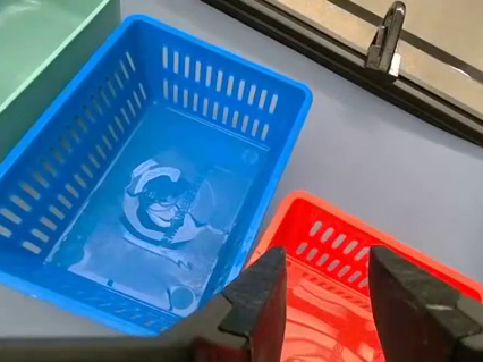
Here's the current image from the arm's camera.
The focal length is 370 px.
How much is the width of the blue basket near (103, 204)? In cm, please. -> 11.2 cm.
the depth at the red basket near (337, 297)? In cm, please. -> 22.0 cm.
